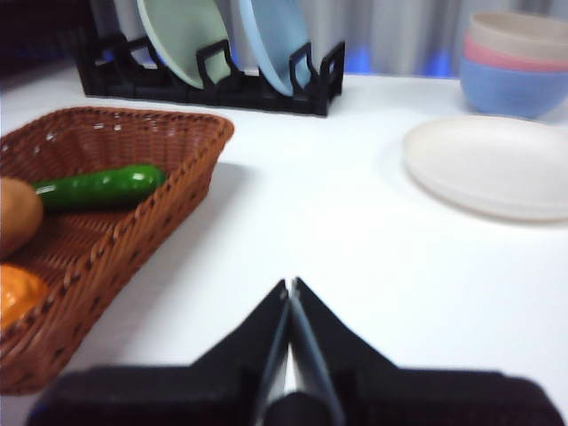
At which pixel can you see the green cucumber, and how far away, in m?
[99, 186], 0.326 m

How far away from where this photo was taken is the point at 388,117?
0.561 metres

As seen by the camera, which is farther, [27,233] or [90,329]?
[27,233]

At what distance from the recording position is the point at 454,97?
2.072 feet

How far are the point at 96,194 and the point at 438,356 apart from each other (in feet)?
0.913

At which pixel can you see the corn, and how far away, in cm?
(17,295), 20.7 cm

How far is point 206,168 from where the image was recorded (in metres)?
0.329

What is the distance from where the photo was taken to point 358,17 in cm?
70.9

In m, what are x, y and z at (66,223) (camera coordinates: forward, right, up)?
(0.328, -0.183, -0.009)

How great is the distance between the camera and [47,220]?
33.0 centimetres

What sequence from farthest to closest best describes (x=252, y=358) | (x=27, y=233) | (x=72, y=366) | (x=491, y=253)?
(x=491, y=253), (x=27, y=233), (x=72, y=366), (x=252, y=358)

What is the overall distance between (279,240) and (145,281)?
0.106 metres

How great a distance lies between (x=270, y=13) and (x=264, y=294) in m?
0.456

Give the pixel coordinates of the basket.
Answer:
(98, 232)

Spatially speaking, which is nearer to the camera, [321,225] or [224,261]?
[224,261]

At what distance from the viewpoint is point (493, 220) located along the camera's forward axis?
34.6 centimetres

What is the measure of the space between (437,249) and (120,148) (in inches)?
12.52

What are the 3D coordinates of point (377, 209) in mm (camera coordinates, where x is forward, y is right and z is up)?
(366, 79, 3)

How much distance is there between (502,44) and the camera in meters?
0.472

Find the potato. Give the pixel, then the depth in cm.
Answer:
(17, 216), 26.9 cm

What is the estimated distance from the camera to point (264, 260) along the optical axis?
30.8cm
